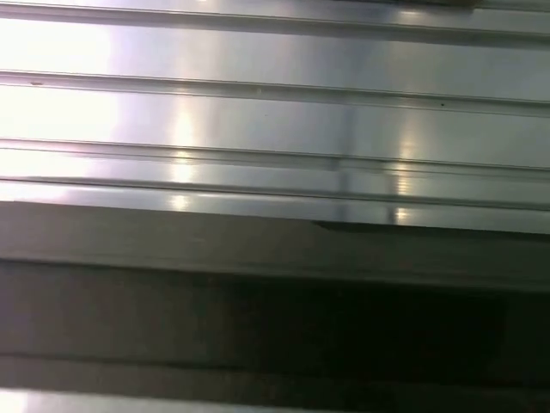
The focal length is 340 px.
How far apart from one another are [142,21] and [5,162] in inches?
4.72

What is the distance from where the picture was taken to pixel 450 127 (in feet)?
0.664

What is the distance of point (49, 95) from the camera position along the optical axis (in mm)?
201

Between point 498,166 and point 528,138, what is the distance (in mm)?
24

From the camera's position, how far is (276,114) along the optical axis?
0.203 meters

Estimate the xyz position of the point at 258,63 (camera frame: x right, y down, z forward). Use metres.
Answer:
(-0.010, -0.088, 0.203)

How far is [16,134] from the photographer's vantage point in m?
0.204

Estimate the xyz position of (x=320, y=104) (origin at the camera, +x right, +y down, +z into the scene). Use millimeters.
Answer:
(27, -64, 204)

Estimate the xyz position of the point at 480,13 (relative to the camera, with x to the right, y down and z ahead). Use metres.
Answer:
(0.126, -0.120, 0.205)

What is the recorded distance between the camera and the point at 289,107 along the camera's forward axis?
20.3 cm

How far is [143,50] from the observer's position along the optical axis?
0.200 metres

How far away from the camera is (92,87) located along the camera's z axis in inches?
7.85

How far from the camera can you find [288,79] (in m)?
0.204

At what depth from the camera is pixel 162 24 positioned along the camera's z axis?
0.201m

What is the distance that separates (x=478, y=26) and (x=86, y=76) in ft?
0.782

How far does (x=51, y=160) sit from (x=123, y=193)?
4.7 centimetres

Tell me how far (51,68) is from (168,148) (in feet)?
0.271
